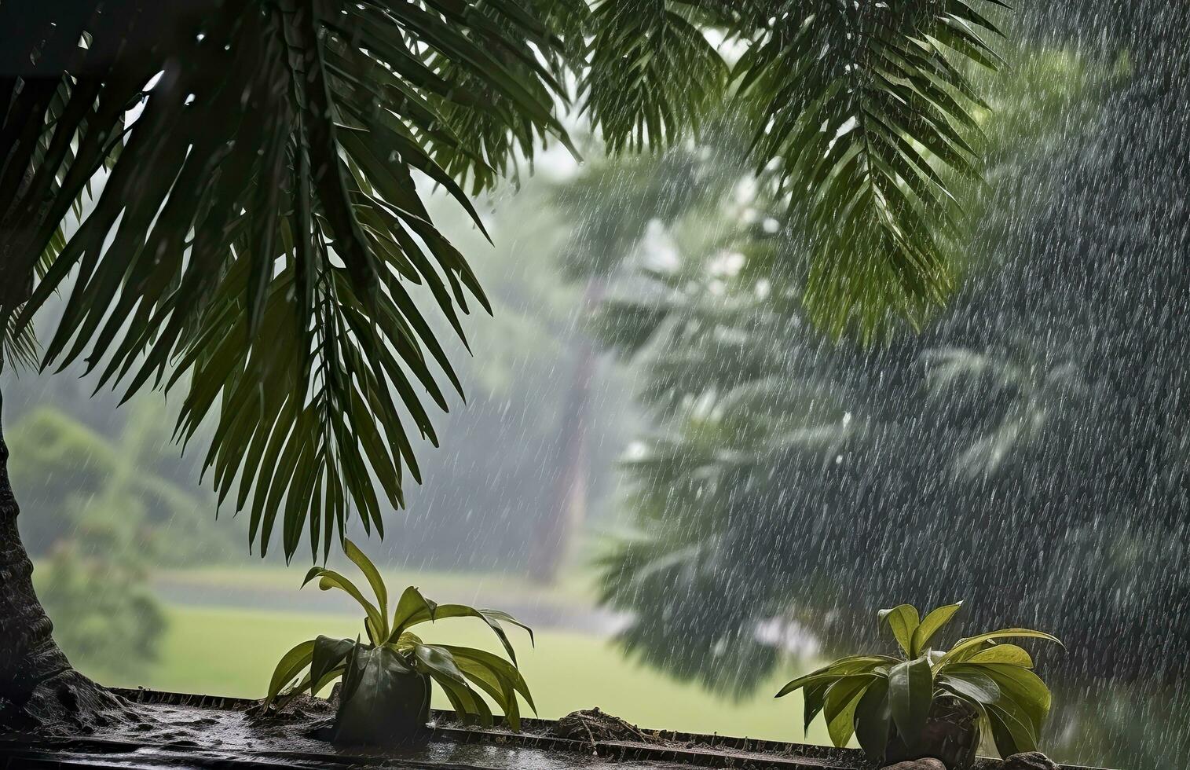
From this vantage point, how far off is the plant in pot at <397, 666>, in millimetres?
Close to 1568 mm.
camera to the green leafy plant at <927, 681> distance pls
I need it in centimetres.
It's roughly 151.5 cm from the lens.
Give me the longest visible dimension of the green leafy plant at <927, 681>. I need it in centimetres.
Probably 35.8 cm.
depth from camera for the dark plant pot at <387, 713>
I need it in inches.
Close to 61.2 in.
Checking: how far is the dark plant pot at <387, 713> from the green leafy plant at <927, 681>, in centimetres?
Approximately 71.4 cm.
